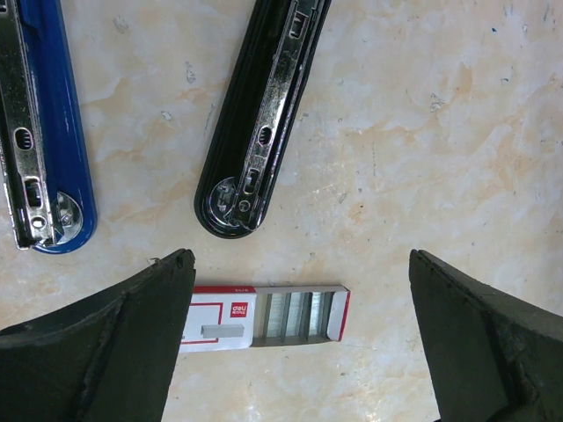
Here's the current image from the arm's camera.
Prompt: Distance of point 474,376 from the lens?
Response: 91mm

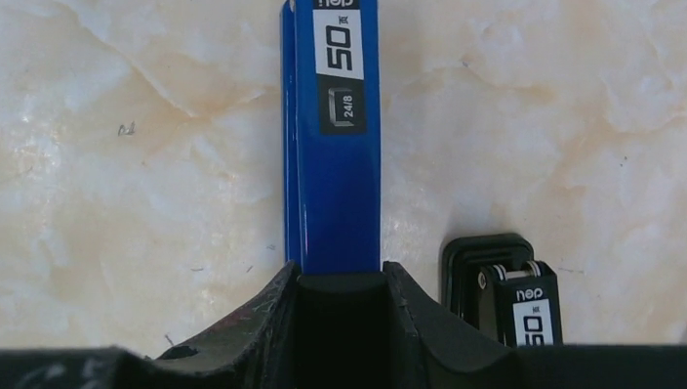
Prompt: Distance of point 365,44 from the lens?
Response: 119mm

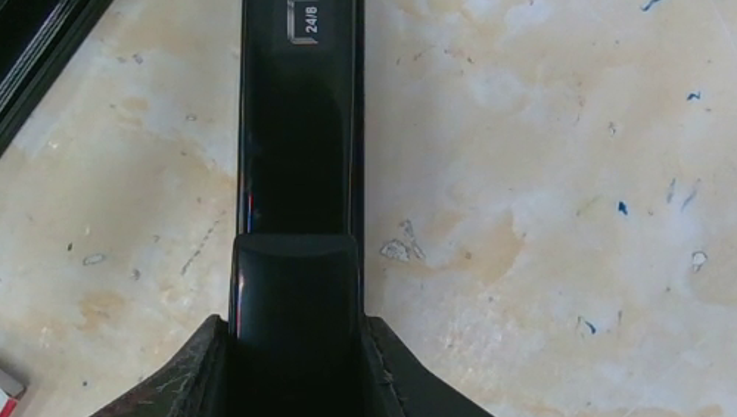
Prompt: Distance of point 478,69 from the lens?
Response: 179mm

